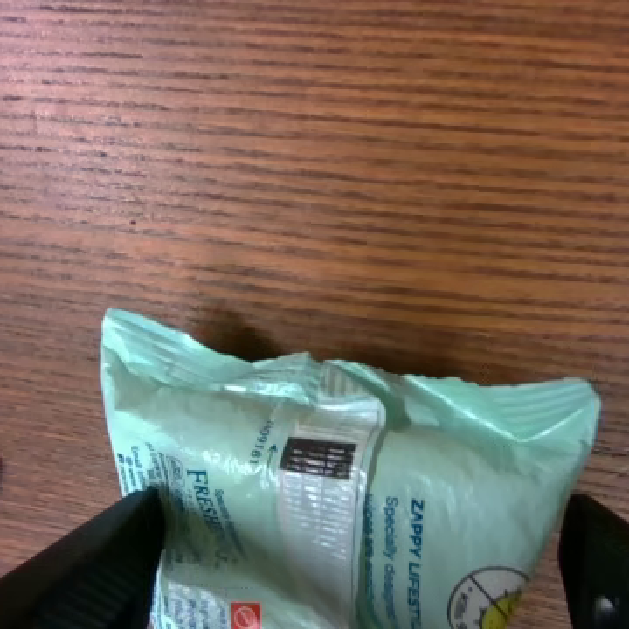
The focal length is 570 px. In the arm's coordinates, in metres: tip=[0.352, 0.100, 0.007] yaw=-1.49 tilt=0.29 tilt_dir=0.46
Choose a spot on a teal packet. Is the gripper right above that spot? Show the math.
Teal packet: pixel (364, 483)
Going straight down, the gripper lands at: (360, 520)
Error right in the picture ≈ 0.003 m
Error up in the picture ≈ 0.014 m
Picture right, in the arm's axes = (cos(yaw), sin(yaw)) = (cos(-1.49), sin(-1.49)) = (0.081, -0.997)
Picture up, in the arm's axes = (-sin(yaw), cos(yaw)) = (0.997, 0.081)
Move = error right × picture right + error up × picture up = 0.003 × (0.081, -0.997) + 0.014 × (0.997, 0.081) = (0.014, -0.002) m
Target = tip + move = (0.352, 0.100) + (0.014, -0.002) = (0.366, 0.098) m
Distance to move = √(0.014² + (-0.002)²) = 0.014 m
Lined up (within 0.02 m)? 0.014 < 0.02, so yes
